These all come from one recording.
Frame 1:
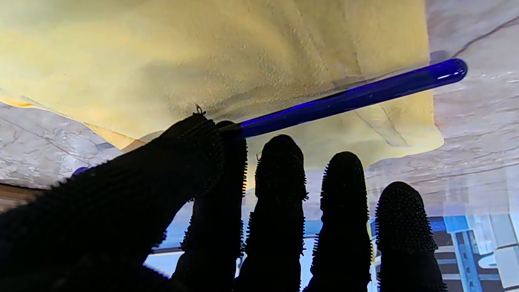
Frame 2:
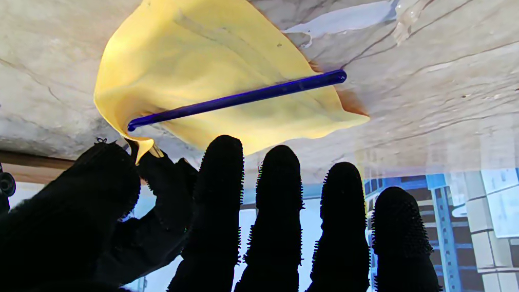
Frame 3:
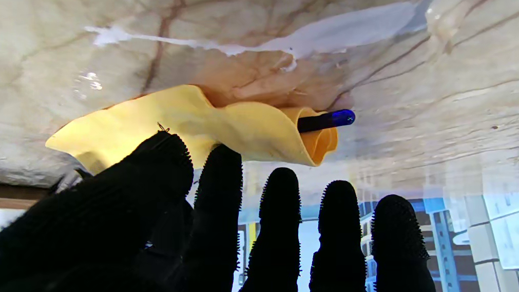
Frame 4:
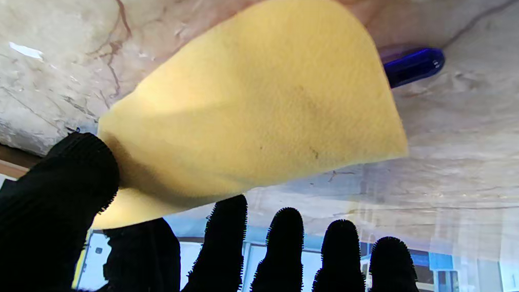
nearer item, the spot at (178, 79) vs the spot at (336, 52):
The spot at (336, 52).
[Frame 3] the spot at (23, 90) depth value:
10.5 cm.
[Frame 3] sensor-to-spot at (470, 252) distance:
32.9 cm.
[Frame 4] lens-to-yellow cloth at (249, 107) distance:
8.0 cm.
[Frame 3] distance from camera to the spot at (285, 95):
10.5 cm.
